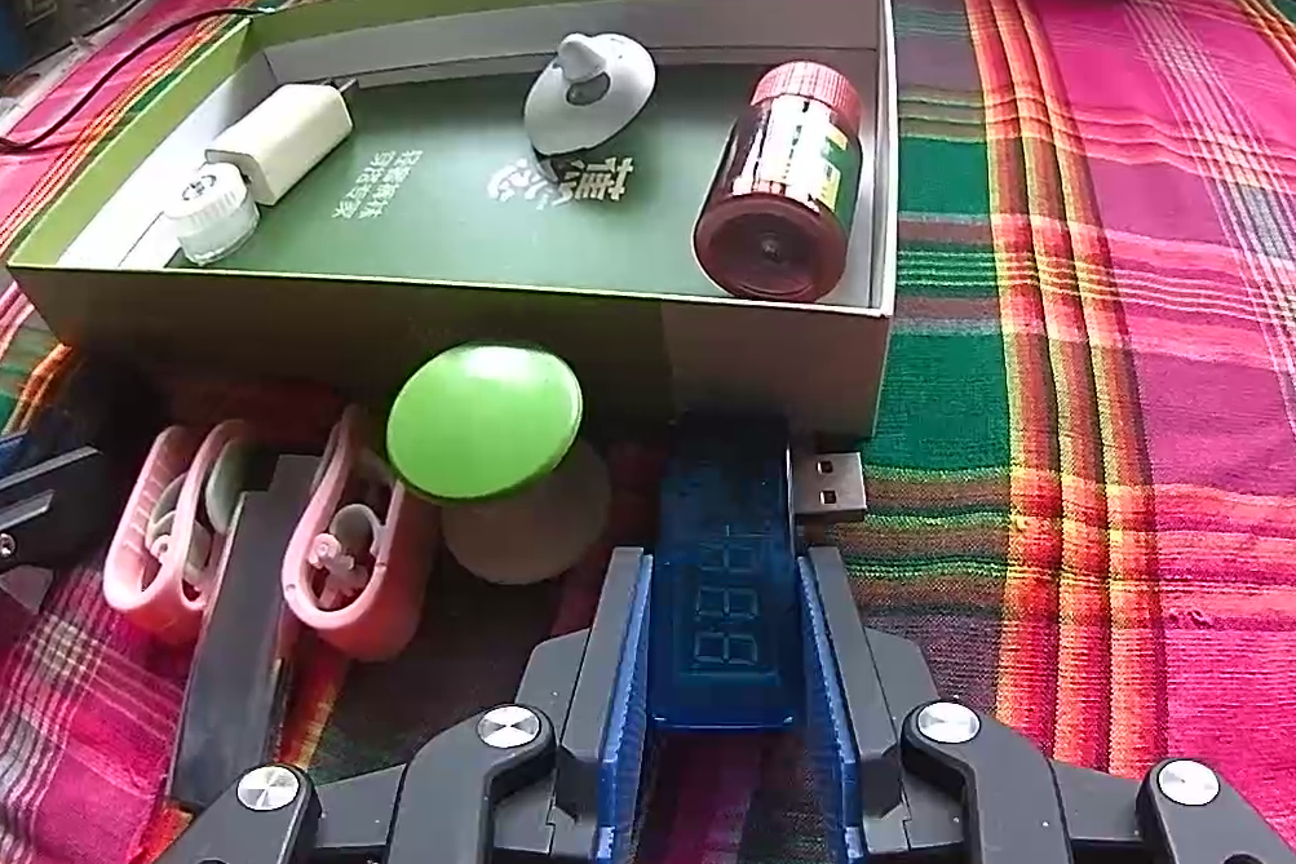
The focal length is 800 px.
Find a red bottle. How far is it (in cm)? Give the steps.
Location: (787, 181)
Opposite edges: (719, 169), (856, 193)
Size in the image = √((856 - 719)² + (193 - 169)²) = 139 px
Actual size ≈ 2.8 cm
Distance = focal length × actual size / size in the image = 800 × 2.8 / 139 = 16.1 cm
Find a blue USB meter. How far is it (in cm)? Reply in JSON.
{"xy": [729, 568], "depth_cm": 12.4}
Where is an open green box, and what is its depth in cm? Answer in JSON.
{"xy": [361, 317], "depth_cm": 14.5}
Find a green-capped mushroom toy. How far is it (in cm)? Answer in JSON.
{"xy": [490, 426], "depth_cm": 12.2}
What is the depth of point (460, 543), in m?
0.135
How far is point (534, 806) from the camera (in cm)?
7.0
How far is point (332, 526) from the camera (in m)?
0.129
